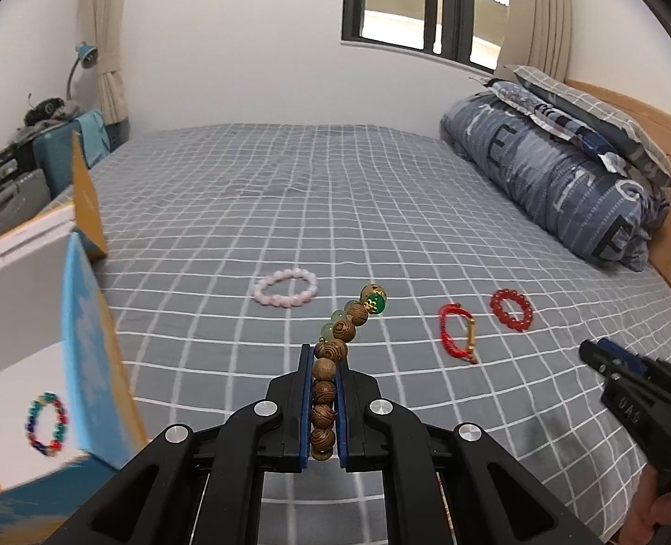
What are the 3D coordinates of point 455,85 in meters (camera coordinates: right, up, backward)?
(0.524, 0.810, -0.964)

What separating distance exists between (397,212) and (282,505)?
550mm

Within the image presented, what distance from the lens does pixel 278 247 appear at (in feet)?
1.369

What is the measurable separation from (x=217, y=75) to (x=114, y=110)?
0.470 meters

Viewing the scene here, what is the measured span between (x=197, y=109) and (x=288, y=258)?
1.022 meters

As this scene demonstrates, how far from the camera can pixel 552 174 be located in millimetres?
555

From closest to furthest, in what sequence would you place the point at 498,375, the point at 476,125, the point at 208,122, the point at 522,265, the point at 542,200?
the point at 498,375
the point at 522,265
the point at 542,200
the point at 476,125
the point at 208,122

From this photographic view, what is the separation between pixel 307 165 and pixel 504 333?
681mm

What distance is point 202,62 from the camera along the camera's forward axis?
0.843 m

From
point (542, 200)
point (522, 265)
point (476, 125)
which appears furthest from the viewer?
point (476, 125)

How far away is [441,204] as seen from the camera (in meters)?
0.656

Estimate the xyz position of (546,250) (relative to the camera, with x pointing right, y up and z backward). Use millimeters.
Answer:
(476, 55, -516)

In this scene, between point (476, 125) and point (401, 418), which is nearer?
point (401, 418)

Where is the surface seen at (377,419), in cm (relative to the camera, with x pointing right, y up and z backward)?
(1.2, -4.0, -6.9)

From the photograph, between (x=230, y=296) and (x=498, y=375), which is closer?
(x=498, y=375)

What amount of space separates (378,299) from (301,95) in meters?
1.142

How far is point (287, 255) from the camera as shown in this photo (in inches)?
15.75

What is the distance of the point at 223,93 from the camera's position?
3.096 feet

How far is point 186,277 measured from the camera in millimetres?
336

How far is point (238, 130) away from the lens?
38.08 inches

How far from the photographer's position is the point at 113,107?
772 millimetres

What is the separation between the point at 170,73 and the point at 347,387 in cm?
135.5

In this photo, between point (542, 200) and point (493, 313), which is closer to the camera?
point (493, 313)
